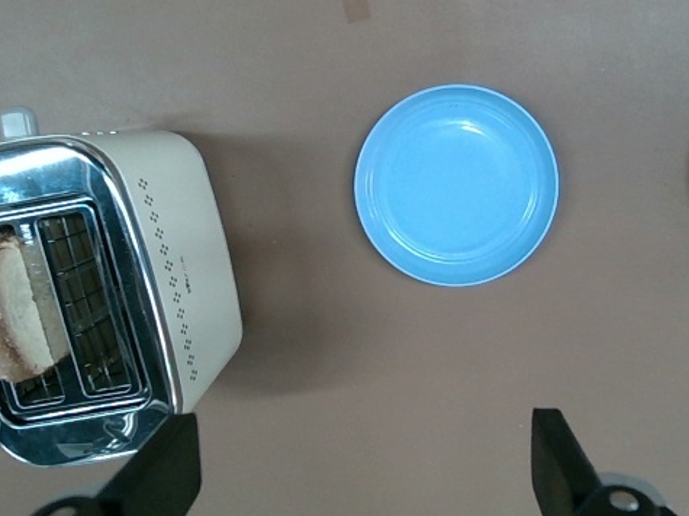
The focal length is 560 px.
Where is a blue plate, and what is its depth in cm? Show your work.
Location: (456, 171)
Edges: (354, 185), (557, 185)
Apparent span = 557 - 354 = 203 px
Physical span ~ 20.0 cm
Depth = focal length * physical span / apparent span = 560 * 20.0 / 203 = 55.2 cm
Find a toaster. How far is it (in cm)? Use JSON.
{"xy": [112, 210], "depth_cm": 39.7}
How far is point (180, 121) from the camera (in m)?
0.566
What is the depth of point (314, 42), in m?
0.552
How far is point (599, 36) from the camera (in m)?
0.548
